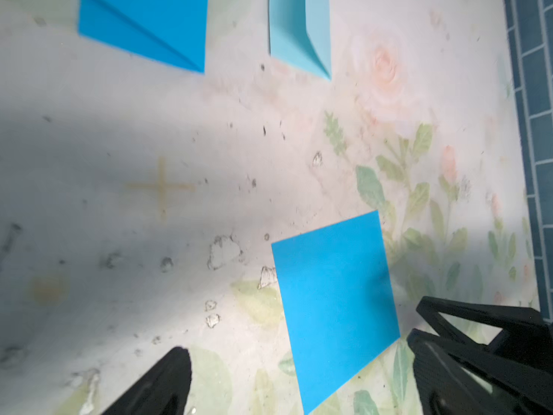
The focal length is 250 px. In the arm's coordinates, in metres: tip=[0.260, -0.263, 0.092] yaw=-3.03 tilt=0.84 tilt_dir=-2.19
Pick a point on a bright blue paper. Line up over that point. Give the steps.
Bright blue paper: pixel (332, 269)
Where the gripper would land: (228, 305)
Error right in the image ≈ 0.086 m
Error up in the image ≈ 0.014 m
Image right, in the arm's axes = (cos(yaw), sin(yaw)) = (cos(-3.03), sin(-3.03)) = (-0.994, -0.111)
Image up, in the arm's axes = (-sin(yaw), cos(yaw)) = (0.111, -0.994)
Move = error right × image right + error up × image up = 0.086 × (-0.994, -0.111) + 0.014 × (0.111, -0.994) = (-0.084, -0.023) m
Target = tip + move = (0.260, -0.263) + (-0.084, -0.023) = (0.176, -0.286) m
Distance to move = √((-0.084)² + (-0.023)²) = 0.087 m
Lined up to begin with (within 0.02 m)? 0.087 ≥ 0.02, so no
